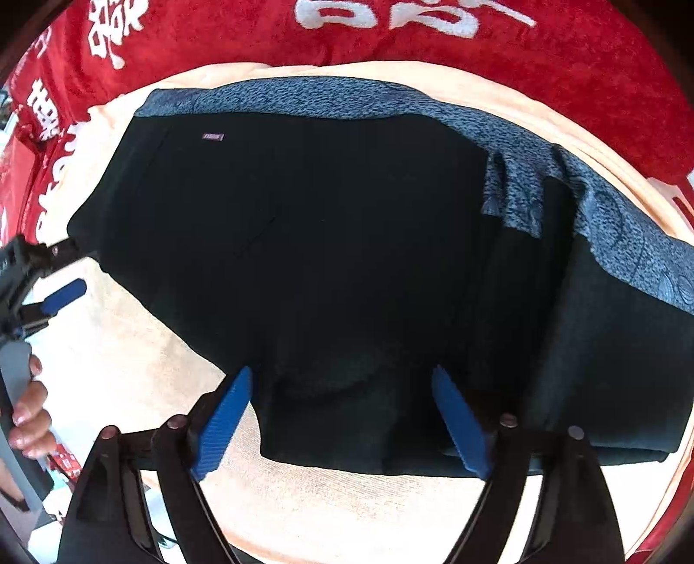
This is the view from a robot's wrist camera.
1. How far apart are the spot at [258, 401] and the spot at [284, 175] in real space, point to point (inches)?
About 4.8 inches
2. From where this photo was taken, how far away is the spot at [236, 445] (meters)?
About 0.145 meters
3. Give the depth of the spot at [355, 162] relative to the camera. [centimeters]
About 13.2 centimeters
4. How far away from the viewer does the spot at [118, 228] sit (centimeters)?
About 16.1 centimeters
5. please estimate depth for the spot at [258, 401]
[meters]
About 0.122 meters
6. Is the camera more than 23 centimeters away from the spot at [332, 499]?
No
